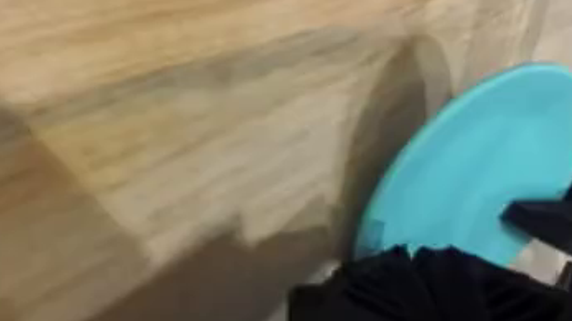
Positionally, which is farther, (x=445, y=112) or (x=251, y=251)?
(x=445, y=112)

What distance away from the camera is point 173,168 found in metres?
0.132

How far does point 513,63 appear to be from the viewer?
356 mm

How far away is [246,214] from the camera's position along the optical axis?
160 millimetres

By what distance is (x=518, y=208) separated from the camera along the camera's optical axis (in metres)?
0.244

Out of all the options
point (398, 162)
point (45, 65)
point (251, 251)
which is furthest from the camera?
point (398, 162)

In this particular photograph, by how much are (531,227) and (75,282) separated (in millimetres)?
196

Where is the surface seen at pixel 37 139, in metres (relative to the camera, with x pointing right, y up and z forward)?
(-0.042, 0.004, 0.102)

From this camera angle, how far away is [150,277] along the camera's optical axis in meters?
0.134

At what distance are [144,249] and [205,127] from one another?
0.031m

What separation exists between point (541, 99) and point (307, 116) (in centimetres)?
9.4

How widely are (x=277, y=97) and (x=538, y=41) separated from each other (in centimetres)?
28.9

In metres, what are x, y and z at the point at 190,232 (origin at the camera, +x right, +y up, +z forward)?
(-0.023, -0.017, 0.142)

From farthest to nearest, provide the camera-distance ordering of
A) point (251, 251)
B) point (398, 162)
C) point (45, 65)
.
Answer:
point (398, 162)
point (251, 251)
point (45, 65)

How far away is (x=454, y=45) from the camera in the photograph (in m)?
0.262

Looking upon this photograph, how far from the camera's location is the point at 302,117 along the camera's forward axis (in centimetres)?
17.3

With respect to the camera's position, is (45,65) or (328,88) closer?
(45,65)

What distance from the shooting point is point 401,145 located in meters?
0.241

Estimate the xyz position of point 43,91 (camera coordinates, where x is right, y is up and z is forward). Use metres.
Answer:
(-0.040, 0.011, 0.101)

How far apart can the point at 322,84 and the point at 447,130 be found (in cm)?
5.3

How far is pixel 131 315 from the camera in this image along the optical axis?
5.14 inches

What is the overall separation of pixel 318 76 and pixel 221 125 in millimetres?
43
